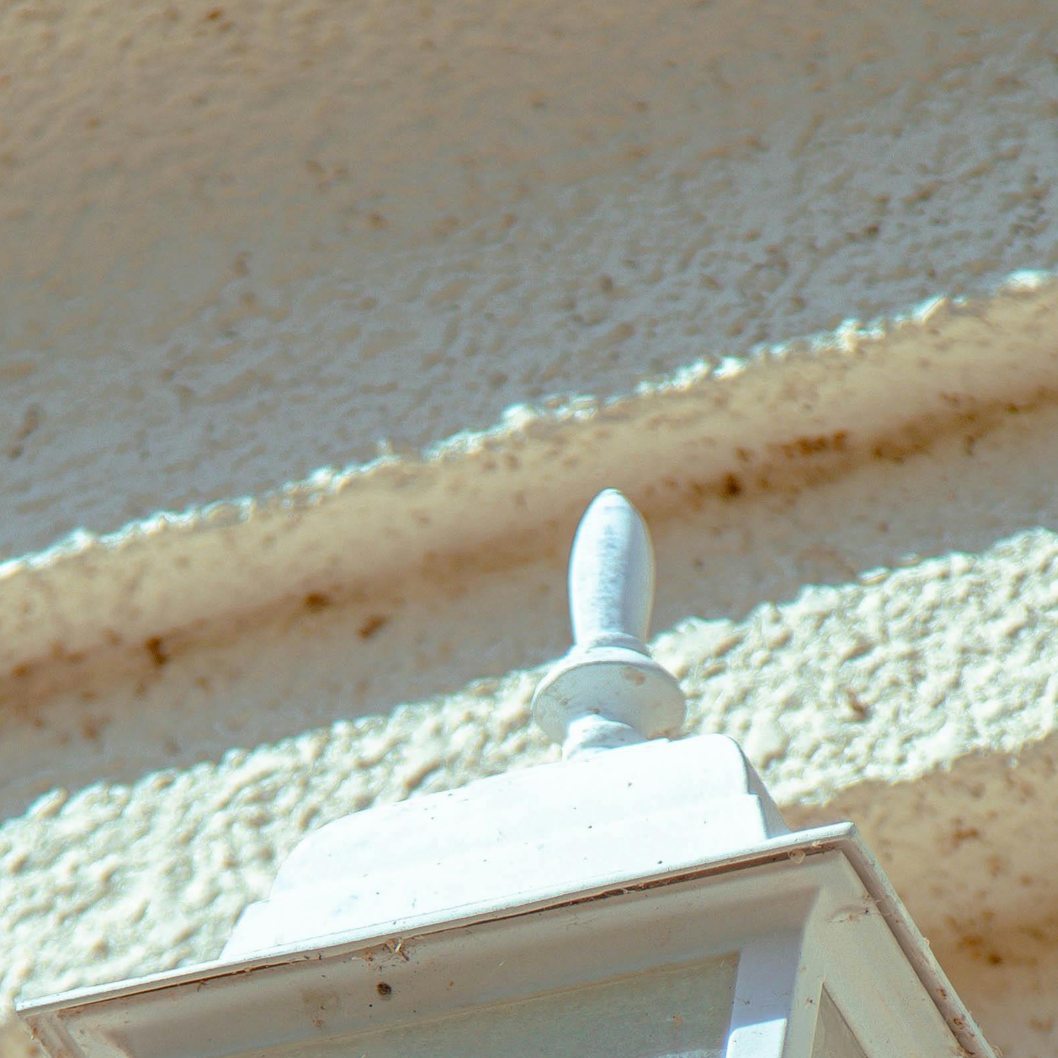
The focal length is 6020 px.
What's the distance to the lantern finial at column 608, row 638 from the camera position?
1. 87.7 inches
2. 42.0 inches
2
